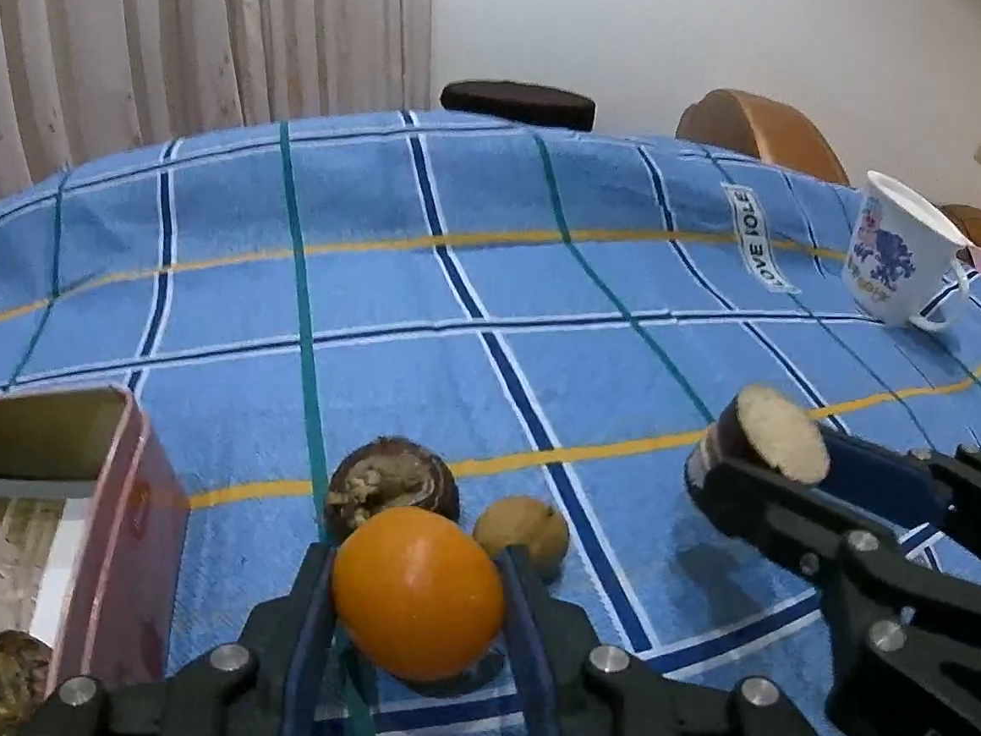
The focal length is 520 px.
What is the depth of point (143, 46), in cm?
80.9
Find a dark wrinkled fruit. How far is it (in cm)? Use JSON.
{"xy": [391, 470], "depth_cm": 14.5}
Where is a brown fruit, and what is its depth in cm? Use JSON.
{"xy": [518, 520], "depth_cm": 13.4}
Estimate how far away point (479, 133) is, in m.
0.280
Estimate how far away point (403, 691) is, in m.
0.119
